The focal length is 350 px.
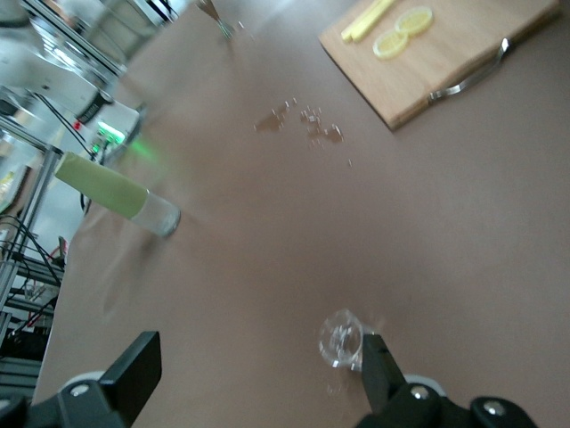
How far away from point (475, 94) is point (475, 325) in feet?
0.962

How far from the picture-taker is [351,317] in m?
0.401

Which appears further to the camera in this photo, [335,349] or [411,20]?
[411,20]

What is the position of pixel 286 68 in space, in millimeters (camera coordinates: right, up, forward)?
(-2, 321, 748)

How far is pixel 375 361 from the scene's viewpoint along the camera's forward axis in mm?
128

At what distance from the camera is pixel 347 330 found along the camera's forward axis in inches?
15.60

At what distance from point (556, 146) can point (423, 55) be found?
0.763 feet

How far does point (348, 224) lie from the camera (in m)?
0.464

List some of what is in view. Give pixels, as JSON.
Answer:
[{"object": "glass", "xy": [341, 338]}]

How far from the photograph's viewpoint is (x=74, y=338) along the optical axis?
0.754 meters

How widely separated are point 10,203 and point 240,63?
1512 millimetres

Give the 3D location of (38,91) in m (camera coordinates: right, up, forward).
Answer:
(-0.700, 0.350, 0.962)

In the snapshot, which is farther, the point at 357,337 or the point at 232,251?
the point at 232,251

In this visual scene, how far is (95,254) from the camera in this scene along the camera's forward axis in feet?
2.902

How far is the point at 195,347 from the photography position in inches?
20.76

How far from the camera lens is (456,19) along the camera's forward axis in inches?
19.52

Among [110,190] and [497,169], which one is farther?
[110,190]

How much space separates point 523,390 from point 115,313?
692 mm
